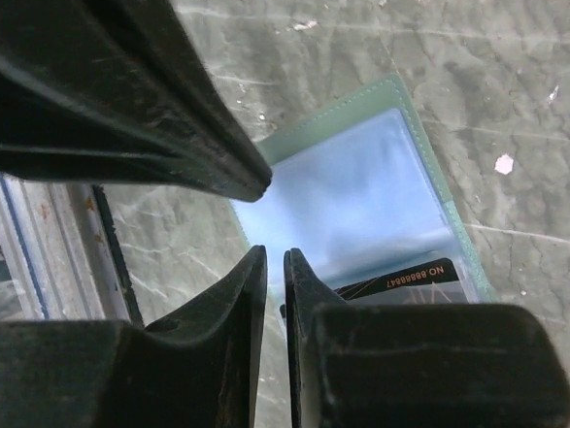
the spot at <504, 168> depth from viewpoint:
15.2 cm
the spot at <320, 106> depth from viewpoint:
17.7 cm
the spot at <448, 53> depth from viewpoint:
15.2 cm
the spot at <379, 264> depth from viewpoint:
17.0 cm
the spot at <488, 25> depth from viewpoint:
14.4 cm
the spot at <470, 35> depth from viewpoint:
14.7 cm
